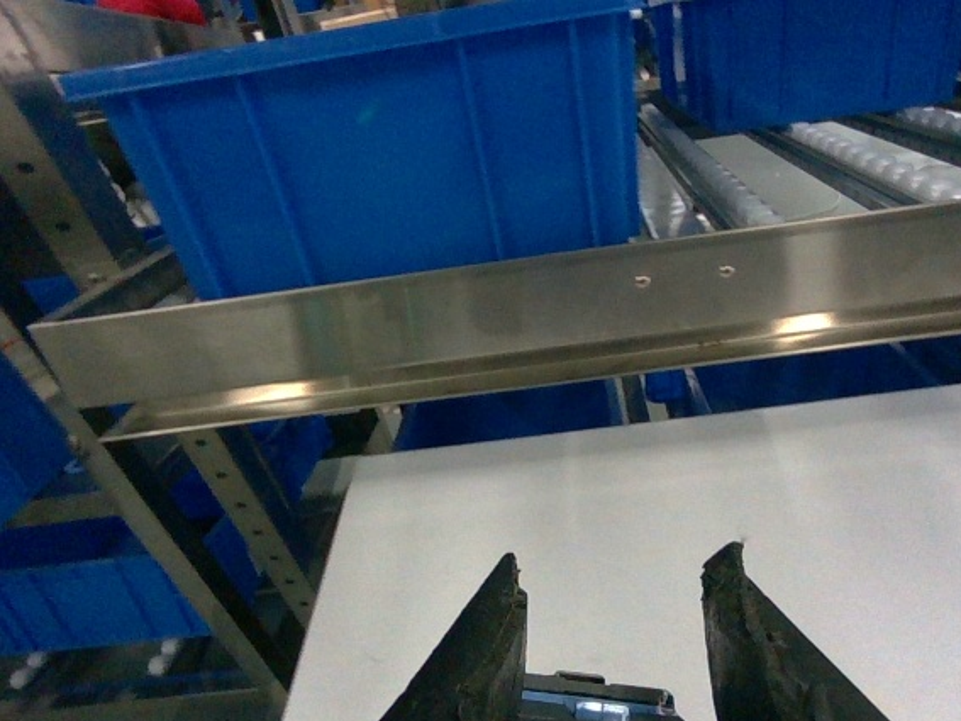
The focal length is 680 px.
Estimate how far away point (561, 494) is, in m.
0.54
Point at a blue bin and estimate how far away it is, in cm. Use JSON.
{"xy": [458, 136], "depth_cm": 43.2}
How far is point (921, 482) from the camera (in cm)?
50.1
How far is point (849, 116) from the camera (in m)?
0.90
